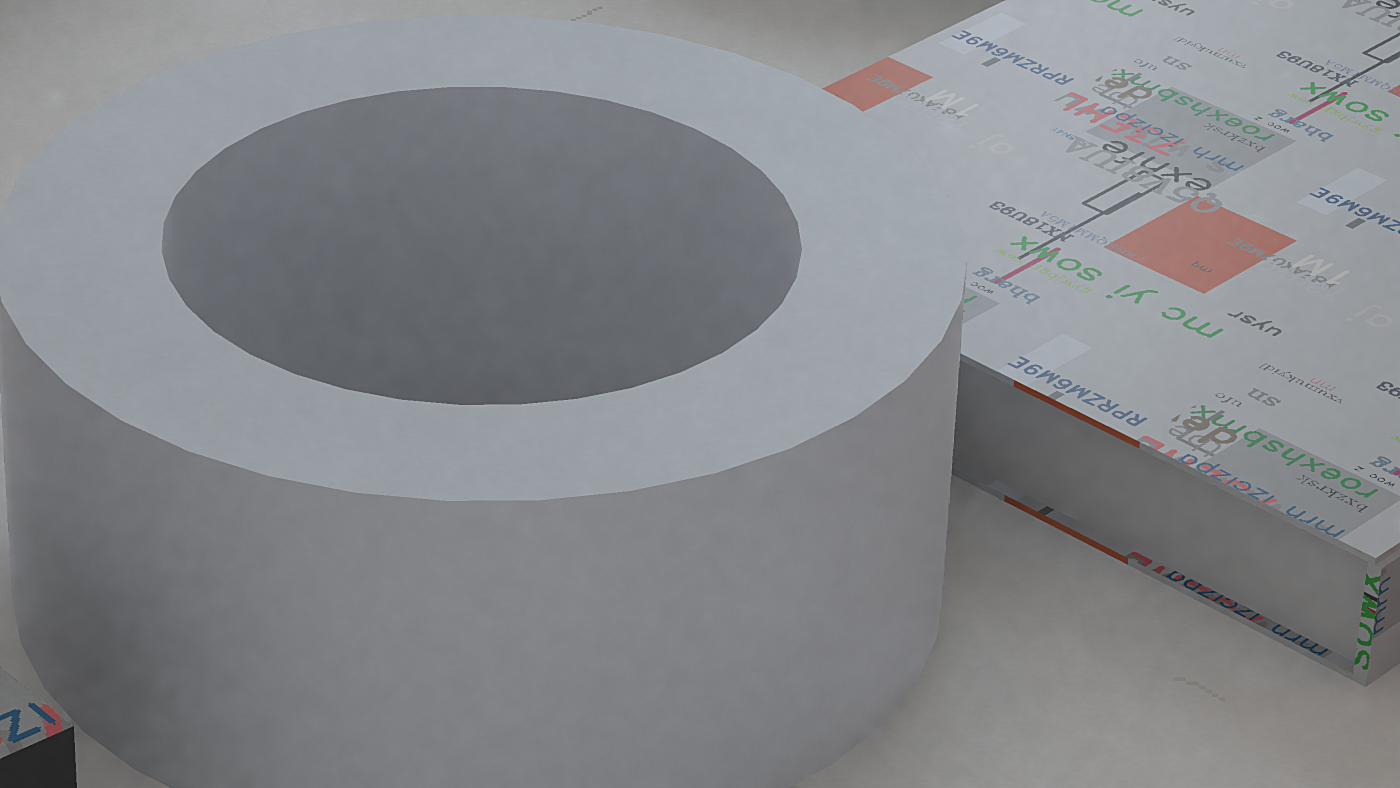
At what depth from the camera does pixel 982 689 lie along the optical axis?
0.543 metres

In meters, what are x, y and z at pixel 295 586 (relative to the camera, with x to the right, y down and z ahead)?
(-0.045, 0.021, 0.496)

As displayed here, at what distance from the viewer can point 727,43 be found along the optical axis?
2.245ft

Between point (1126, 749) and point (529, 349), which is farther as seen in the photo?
point (529, 349)

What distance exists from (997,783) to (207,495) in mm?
100

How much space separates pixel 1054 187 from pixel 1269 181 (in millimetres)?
30

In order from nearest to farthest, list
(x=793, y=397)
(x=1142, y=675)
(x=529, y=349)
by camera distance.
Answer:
(x=793, y=397) → (x=1142, y=675) → (x=529, y=349)

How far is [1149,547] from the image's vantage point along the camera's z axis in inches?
22.27

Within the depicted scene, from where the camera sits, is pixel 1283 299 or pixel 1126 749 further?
pixel 1283 299

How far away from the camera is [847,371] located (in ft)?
1.679

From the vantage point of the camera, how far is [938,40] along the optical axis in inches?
25.49

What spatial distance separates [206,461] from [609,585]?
46 mm

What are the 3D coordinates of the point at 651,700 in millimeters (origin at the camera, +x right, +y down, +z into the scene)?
(-5, 34, 506)

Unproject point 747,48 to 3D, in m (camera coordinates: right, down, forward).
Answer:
(0.007, -0.052, 0.683)

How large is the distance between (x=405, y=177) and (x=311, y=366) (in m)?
0.028

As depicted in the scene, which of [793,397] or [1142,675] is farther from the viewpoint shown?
[1142,675]

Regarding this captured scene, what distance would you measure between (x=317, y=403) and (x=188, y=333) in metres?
0.021

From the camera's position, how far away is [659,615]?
0.500 meters

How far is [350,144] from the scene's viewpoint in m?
0.567

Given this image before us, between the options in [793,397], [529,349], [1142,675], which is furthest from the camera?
[529,349]

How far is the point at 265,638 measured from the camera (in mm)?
501

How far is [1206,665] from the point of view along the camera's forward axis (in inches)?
21.59

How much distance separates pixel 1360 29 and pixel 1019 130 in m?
0.062
